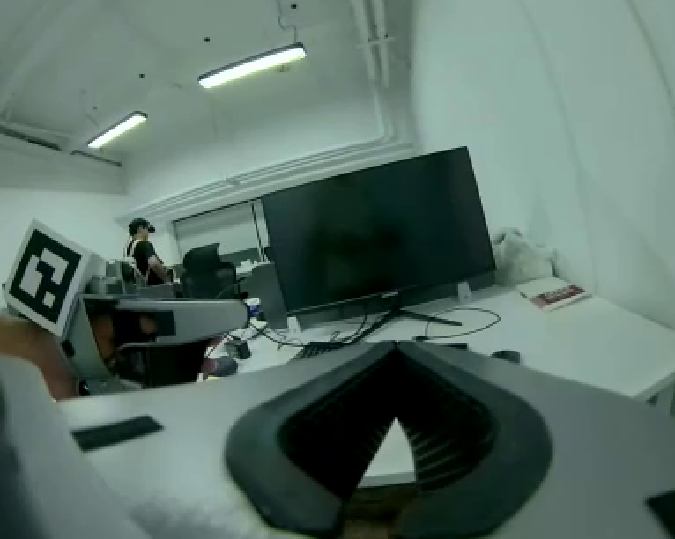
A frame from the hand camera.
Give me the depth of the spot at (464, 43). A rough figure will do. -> The camera is separated from the spot at (464, 43) by 83 cm.
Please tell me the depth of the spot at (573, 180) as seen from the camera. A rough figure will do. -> The spot at (573, 180) appears at a camera distance of 48 cm.
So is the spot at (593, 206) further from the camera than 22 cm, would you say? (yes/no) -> Yes
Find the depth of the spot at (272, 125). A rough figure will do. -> The camera sees the spot at (272, 125) at a depth of 304 cm.
